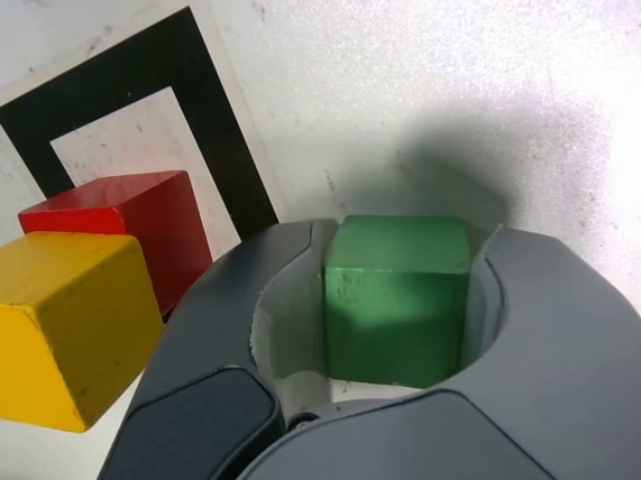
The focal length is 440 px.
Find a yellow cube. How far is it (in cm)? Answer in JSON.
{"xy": [62, 321], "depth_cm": 10.6}
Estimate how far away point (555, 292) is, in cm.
7.8
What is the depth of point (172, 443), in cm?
6.5
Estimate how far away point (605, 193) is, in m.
0.130
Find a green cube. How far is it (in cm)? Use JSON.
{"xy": [396, 270], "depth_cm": 11.1}
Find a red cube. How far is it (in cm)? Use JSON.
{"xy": [149, 206], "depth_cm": 14.2}
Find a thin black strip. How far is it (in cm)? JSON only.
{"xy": [164, 55], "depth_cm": 14.4}
